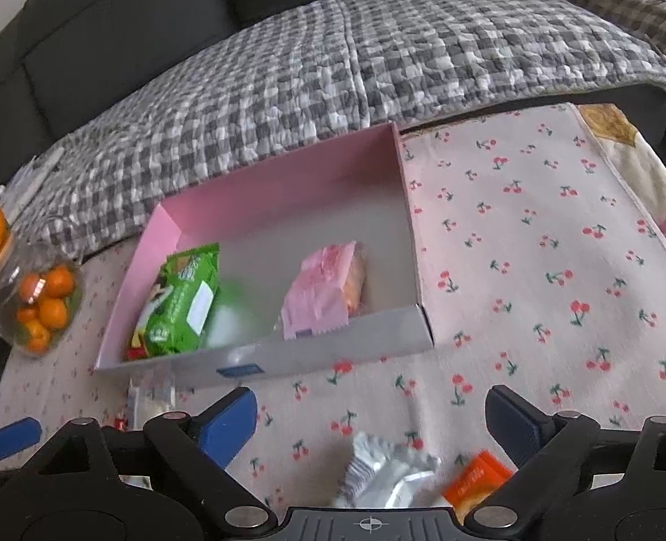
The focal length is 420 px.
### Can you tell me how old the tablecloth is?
I can't tell the tablecloth's age from a photo.

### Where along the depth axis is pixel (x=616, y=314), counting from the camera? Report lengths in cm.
The range from the camera to pixel (x=616, y=314) is 20.8 cm.

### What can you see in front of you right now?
I see an open box holding a green packet and a pink packet on a cherry-patterned cloth, with silver and orange packets near my gripper and a clear container of small orange fruits to the left.

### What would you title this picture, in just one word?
Snacks

